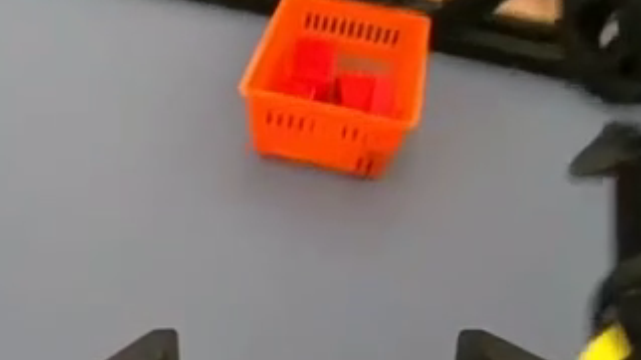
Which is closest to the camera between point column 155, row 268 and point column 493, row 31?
point column 155, row 268
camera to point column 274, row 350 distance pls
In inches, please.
13.3
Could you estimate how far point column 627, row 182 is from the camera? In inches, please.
9.1
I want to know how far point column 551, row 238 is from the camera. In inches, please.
17.5
